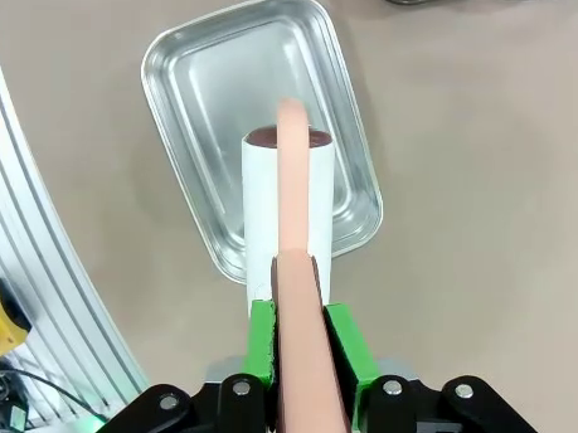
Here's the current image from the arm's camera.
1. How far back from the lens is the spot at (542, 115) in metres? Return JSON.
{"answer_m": 0.373}
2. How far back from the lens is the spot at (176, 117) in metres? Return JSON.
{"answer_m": 0.323}
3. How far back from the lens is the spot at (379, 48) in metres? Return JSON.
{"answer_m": 0.340}
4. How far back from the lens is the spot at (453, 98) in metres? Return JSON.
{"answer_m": 0.359}
